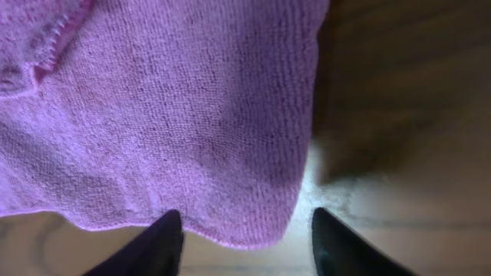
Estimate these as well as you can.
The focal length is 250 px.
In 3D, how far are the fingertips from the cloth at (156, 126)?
5.9 centimeters.
